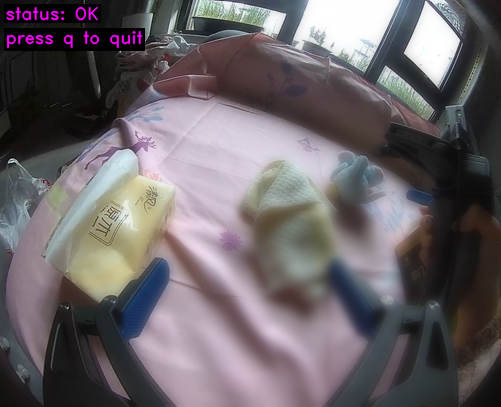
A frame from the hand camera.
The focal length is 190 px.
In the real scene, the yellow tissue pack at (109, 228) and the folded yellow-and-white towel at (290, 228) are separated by 16.5cm, point to point.
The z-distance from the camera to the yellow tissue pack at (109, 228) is 11.2cm.
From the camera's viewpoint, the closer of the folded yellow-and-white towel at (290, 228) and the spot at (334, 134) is the folded yellow-and-white towel at (290, 228).
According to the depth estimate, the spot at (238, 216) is 22.4cm from the camera.
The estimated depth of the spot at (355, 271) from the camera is 21.7cm.
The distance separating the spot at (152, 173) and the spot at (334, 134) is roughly 46.3cm.
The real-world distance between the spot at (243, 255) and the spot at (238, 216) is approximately 5.0cm.
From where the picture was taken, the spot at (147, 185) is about 15.2cm away.
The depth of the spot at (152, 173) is 21.2cm.
